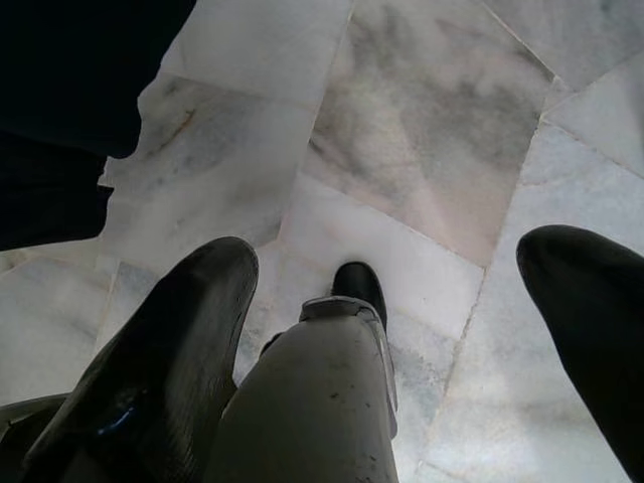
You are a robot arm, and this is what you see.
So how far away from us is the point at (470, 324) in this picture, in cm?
58 cm
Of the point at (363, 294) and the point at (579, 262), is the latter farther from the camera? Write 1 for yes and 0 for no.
0
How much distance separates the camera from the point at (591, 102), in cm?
56 cm
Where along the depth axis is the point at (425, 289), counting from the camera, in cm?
59 cm
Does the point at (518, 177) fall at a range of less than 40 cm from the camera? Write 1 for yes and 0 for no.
0
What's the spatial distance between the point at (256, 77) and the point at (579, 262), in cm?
60 cm
